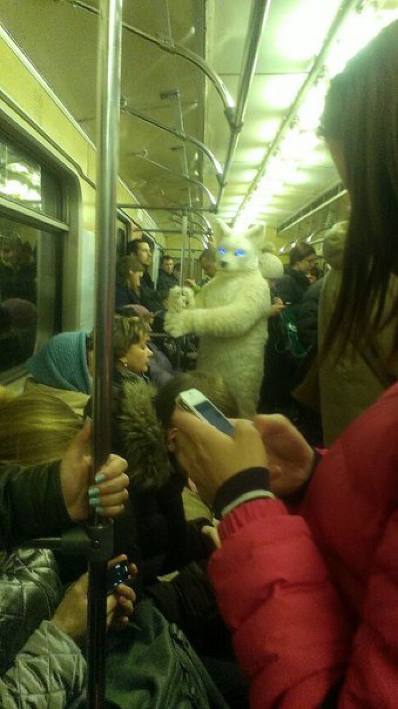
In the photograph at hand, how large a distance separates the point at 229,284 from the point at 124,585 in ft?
6.71

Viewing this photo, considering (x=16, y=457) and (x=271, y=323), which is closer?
(x=16, y=457)

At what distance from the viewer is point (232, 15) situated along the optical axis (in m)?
2.44

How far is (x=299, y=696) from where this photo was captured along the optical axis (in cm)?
54

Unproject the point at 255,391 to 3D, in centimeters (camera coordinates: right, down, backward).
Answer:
(32, 21, -309)

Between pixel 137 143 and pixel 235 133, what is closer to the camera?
pixel 235 133

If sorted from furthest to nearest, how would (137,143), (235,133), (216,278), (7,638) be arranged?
(137,143) → (216,278) → (235,133) → (7,638)

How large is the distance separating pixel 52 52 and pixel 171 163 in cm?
254

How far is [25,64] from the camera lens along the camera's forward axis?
2666mm

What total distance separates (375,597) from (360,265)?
0.37 meters

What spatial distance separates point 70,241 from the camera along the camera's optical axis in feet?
12.3

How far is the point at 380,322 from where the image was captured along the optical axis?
2.24 feet

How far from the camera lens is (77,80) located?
293cm

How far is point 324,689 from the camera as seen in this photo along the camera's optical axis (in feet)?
1.80

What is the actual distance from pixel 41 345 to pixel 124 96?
1654 millimetres

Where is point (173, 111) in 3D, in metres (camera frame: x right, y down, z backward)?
(-0.15, -1.47, -3.32)

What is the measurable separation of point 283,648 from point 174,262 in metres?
9.40

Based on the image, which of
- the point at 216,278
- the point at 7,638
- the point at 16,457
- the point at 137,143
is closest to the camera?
the point at 7,638

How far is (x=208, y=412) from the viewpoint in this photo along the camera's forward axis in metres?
0.81

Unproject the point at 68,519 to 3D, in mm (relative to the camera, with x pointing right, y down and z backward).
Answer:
(-262, 331, -1102)

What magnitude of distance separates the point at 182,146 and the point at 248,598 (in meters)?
4.09

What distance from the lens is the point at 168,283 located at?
23.7 feet

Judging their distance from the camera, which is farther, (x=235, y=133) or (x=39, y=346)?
(x=39, y=346)
